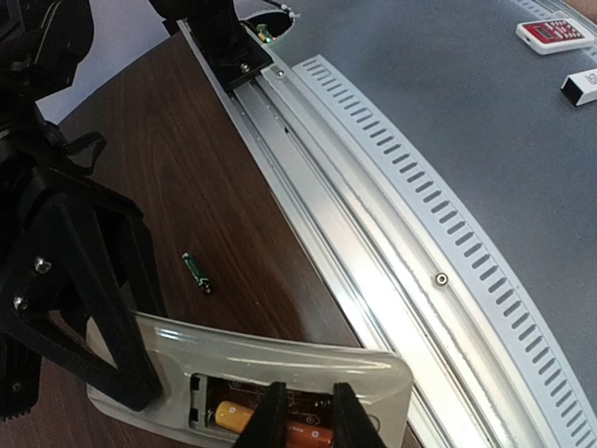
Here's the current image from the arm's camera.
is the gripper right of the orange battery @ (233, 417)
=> yes
